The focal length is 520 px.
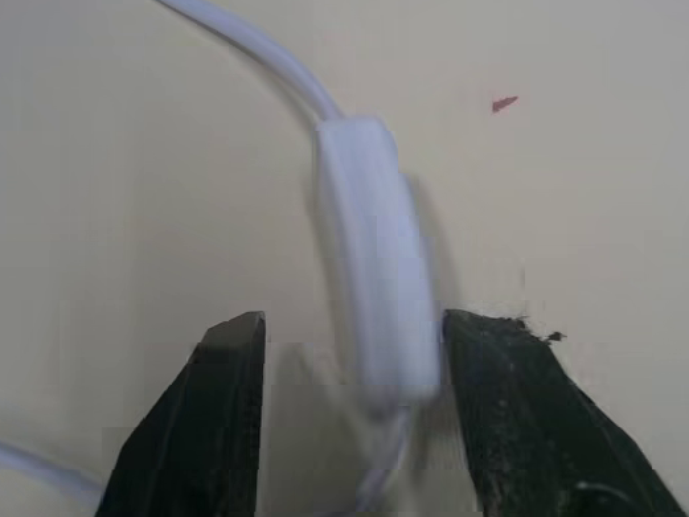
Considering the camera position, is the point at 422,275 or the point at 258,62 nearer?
the point at 422,275

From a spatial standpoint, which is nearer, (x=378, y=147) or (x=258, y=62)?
(x=378, y=147)

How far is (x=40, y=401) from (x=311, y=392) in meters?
0.06

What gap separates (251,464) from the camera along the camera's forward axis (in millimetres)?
83

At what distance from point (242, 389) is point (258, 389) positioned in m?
0.02

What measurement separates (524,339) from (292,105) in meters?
0.09

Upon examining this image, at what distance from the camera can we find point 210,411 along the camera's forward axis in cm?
6.9

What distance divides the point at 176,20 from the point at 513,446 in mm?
144

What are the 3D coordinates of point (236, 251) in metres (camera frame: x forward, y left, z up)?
(0.124, 0.026, 0.002)

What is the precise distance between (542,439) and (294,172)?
8.7 cm

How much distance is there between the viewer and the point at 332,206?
109 mm

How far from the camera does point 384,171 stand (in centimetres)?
10.6

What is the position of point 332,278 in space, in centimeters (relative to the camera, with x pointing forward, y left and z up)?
(11.7, 0.3, -0.5)

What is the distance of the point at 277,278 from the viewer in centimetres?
11.9

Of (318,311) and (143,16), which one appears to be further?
(143,16)

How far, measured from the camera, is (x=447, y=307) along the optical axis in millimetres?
109

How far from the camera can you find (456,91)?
13.6 centimetres

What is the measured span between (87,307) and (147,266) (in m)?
0.02

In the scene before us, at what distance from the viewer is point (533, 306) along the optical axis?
4.33 inches

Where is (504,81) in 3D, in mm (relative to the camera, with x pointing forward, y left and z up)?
(137, -41, 45)

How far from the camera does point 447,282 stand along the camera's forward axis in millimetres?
112
